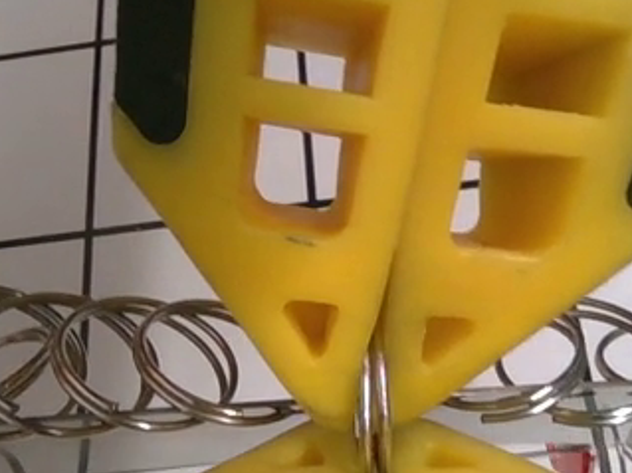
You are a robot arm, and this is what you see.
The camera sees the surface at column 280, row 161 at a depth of 35 centimeters.
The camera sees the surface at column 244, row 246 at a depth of 7 centimeters.
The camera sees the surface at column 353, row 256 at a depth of 7 centimeters.
